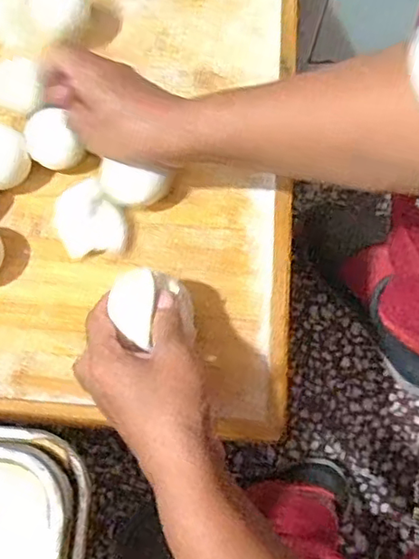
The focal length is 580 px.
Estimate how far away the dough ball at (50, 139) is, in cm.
46.6
